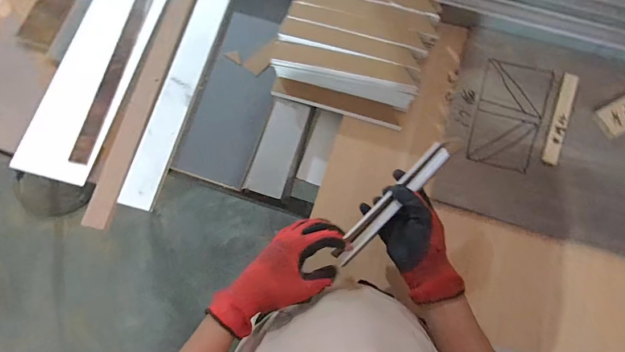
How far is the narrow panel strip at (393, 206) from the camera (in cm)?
50.0
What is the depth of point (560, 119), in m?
0.620
